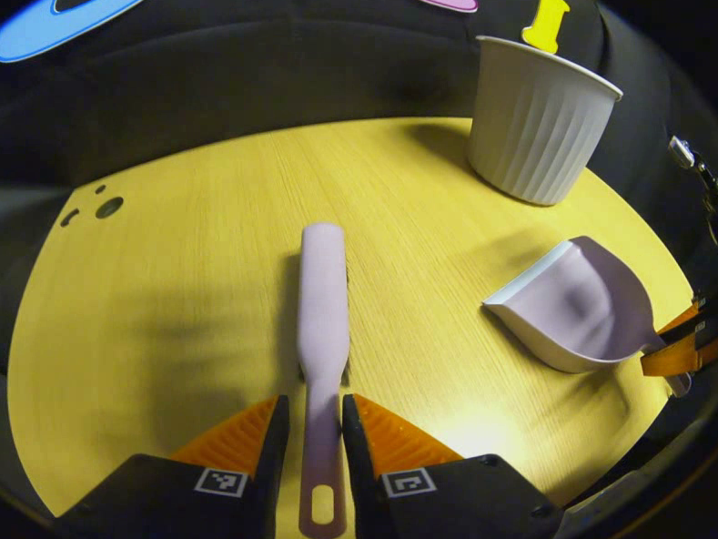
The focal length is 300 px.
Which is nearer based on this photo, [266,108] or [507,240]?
[507,240]

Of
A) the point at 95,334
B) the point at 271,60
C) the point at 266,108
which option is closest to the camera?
the point at 95,334

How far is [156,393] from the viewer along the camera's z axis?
0.552 ft

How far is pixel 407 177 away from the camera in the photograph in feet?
1.146

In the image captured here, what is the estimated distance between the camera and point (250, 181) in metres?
0.335

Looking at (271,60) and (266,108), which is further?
(266,108)

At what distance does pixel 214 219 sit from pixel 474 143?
349 millimetres

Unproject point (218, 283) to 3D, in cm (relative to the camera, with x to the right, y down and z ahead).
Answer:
(-12.4, 1.4, 23.8)

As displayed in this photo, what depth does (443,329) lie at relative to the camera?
21.9cm

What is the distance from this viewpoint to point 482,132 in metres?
0.313

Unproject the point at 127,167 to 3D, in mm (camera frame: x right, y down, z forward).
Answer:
(-389, -205, 355)

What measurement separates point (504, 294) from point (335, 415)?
19.0 cm

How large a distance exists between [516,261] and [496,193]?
0.126m

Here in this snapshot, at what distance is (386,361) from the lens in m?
0.201

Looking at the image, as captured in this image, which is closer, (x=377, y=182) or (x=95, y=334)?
(x=95, y=334)

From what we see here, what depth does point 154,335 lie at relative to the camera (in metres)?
0.199

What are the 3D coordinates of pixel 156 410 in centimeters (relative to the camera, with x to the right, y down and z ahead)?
(-15.1, 12.6, 16.0)

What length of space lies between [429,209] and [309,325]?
0.213 metres

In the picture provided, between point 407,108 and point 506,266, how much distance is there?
14.20 inches

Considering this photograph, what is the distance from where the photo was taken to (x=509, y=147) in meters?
0.286

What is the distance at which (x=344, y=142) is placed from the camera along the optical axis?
399 mm

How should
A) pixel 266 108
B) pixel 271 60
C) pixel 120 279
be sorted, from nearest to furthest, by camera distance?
pixel 120 279, pixel 271 60, pixel 266 108

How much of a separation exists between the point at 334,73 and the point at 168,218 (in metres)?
0.329
